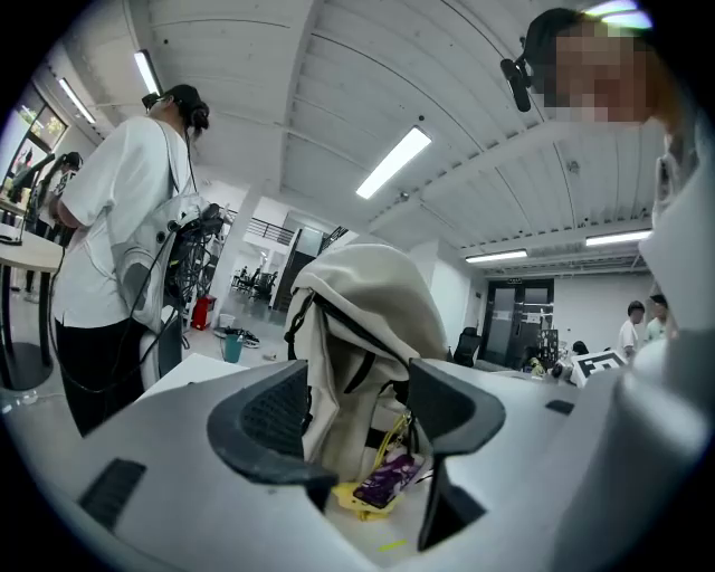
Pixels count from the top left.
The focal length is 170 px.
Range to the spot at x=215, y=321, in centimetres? It's roughly 232.8 cm from the lens.
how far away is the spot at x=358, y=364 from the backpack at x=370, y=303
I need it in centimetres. Somewhere around 7.7 cm.
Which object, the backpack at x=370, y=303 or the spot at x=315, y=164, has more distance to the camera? The spot at x=315, y=164 lies farther out.
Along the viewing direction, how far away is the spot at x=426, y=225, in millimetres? It's roughly 3040 mm from the lens.
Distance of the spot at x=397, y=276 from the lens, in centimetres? It's roughly 19.9 cm from the lens.
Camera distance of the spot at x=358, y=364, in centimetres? 19.1 cm or so.
